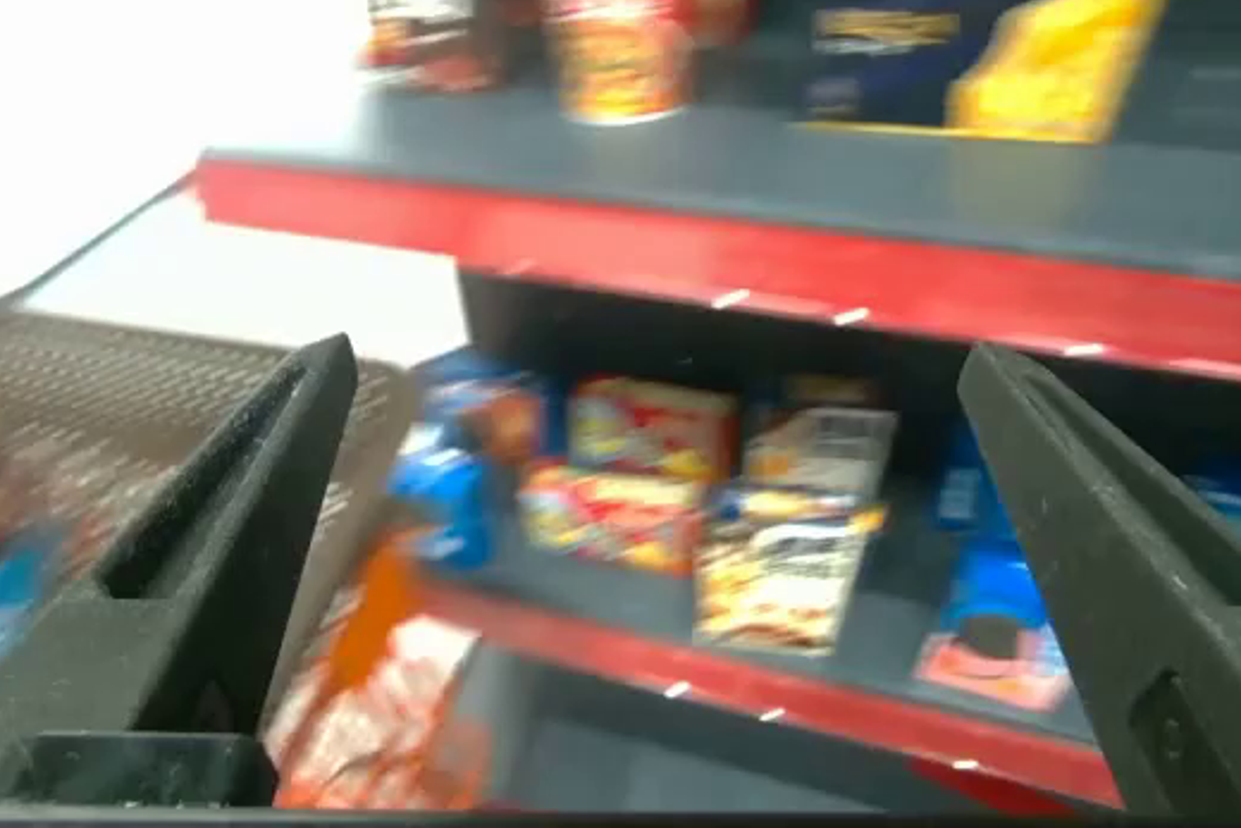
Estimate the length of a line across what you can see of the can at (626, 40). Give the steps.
Physical size ≈ 7.0 cm
Opposite edges: (557, 51), (684, 31)
Size in the image = sqrt((684 - 557)^2 + (51 - 31)^2) = 129 px
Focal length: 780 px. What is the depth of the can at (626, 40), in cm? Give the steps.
Distance from the camera = focal length * physical size / size in the image = 780 * 7.0 / 129 = 42.3 cm
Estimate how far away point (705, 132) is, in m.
0.434
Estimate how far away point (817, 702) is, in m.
0.603
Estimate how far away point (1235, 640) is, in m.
0.072
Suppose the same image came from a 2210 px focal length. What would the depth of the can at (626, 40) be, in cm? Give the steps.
Distance from the camera = focal length * physical size / size in the image = 2210 * 7.0 / 129 = 119.9 cm
